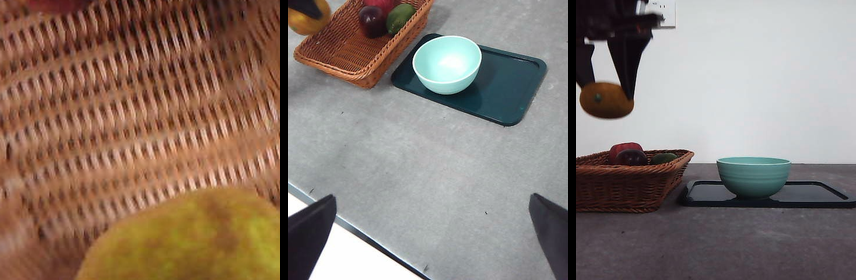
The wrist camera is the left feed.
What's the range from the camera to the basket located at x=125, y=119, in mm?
276 mm

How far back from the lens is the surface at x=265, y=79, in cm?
26.7 cm

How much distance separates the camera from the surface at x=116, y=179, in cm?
27.5 cm

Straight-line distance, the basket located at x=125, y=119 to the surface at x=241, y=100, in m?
0.057 m

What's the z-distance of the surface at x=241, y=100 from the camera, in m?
0.270 m

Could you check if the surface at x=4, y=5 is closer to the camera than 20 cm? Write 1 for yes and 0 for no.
0

